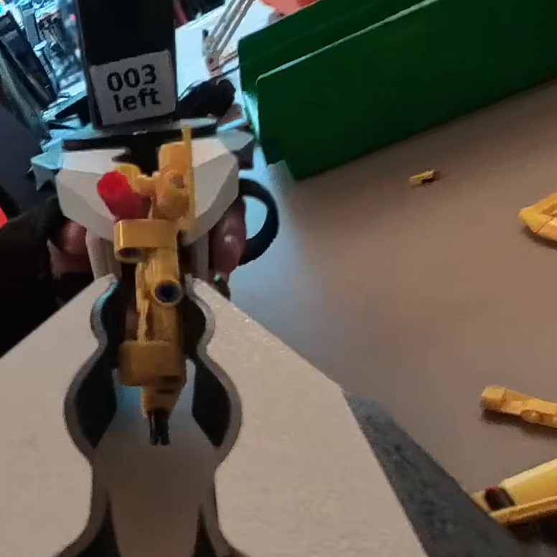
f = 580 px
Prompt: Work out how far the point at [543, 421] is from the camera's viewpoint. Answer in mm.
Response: It's 265mm away.

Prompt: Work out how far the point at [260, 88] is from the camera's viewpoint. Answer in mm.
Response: It's 504mm away.

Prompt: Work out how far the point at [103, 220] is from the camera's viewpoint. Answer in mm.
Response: It's 164mm away.

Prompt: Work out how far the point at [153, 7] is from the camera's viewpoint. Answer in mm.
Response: It's 266mm away.

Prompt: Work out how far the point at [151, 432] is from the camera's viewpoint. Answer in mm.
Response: It's 134mm away.

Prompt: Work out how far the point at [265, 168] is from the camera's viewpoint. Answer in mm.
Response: It's 622mm away.

